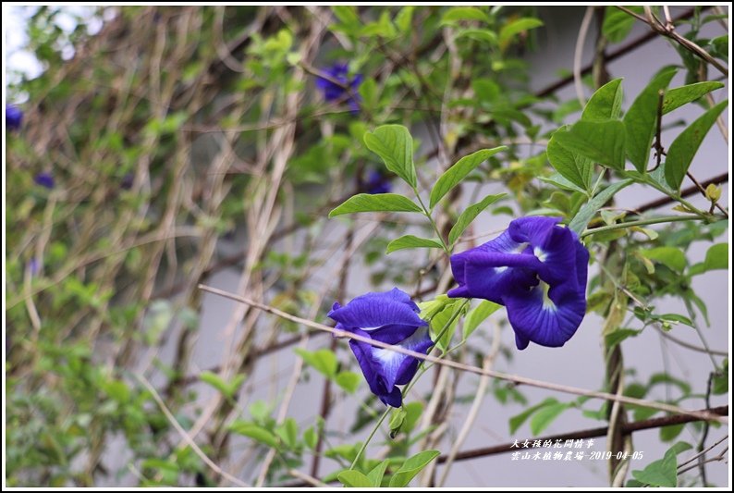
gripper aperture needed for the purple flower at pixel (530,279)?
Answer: I'd say 48 mm.
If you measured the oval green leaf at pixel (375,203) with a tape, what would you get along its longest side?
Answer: 38 mm, roughly.
